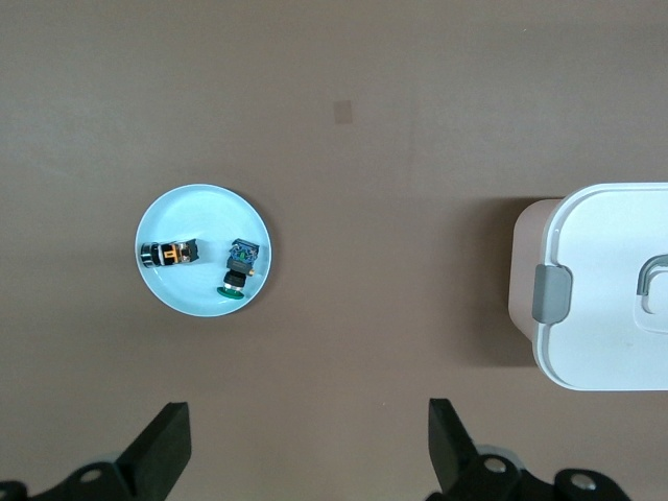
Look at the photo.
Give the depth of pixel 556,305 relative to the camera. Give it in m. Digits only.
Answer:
0.44
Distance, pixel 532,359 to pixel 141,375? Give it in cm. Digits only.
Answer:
59
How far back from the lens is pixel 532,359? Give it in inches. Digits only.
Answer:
24
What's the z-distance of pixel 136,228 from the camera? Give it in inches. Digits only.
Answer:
22
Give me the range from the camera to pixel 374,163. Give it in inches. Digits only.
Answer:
22
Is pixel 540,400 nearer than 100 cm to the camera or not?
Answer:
yes
